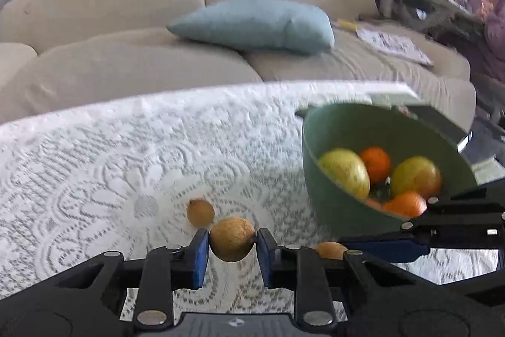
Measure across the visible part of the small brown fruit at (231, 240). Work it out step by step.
Actual span ≈ 2.5 cm
Opposite edges: (229, 262), (234, 217)
Span in the image = sqrt((234 - 229)^2 + (262 - 217)^2) = 45 px
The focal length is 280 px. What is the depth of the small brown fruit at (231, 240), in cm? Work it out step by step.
Distance from the camera = focal length * actual span / span in the image = 280 * 2.5 / 45 = 15.6 cm
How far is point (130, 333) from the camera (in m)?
0.052
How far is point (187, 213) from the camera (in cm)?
26.0
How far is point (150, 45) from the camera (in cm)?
71.4
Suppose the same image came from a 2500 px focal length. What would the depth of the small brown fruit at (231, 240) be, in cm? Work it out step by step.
Distance from the camera = focal length * actual span / span in the image = 2500 * 2.5 / 45 = 138.9 cm
